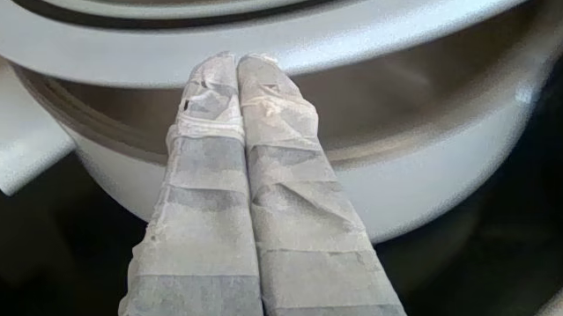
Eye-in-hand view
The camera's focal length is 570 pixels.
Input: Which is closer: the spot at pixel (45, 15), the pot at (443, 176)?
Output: the spot at pixel (45, 15)
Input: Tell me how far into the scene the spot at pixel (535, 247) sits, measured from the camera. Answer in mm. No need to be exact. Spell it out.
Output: three hundred forty-one millimetres
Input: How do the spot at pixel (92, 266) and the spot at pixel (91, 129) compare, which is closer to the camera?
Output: the spot at pixel (91, 129)
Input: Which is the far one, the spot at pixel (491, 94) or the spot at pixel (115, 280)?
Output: the spot at pixel (115, 280)
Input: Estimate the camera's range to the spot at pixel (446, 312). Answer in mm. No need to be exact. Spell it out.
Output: three hundred twenty-three millimetres
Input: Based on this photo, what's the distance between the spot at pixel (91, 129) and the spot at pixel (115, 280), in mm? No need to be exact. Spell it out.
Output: one hundred fifteen millimetres
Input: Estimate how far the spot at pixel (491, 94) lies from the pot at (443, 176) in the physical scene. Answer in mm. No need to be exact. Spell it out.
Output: fifty-six millimetres
